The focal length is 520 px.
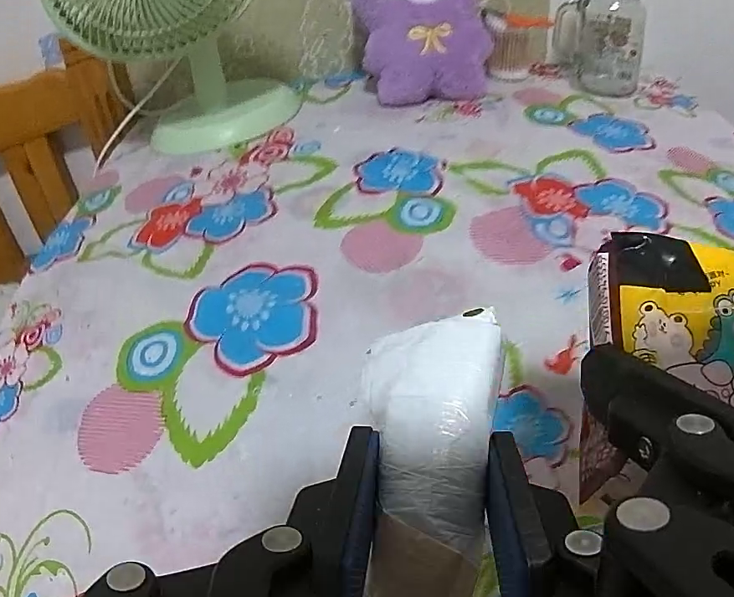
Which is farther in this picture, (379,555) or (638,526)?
(379,555)

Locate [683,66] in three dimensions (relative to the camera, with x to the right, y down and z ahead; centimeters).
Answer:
(47.0, -36.1, 61.9)

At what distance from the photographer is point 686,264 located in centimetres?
12.0

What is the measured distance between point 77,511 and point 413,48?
1.615ft

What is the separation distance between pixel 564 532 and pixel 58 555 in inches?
9.33

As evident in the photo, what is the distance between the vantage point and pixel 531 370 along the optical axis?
0.812ft

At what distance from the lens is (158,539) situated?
0.662 feet

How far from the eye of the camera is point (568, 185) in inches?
14.77

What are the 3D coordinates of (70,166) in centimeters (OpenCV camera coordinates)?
(-45.1, -19.8, 66.8)

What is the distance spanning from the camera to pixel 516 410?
0.232 meters

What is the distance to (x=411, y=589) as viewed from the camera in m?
0.094

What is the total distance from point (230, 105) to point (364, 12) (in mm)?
178

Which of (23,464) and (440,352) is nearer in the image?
(440,352)

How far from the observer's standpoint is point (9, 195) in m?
0.673

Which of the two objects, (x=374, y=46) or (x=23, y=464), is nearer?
(x=23, y=464)

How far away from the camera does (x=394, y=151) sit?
1.439 ft

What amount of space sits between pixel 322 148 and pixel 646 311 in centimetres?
38.8

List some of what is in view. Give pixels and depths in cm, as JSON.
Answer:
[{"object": "table", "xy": [269, 194], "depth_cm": 41.1}]
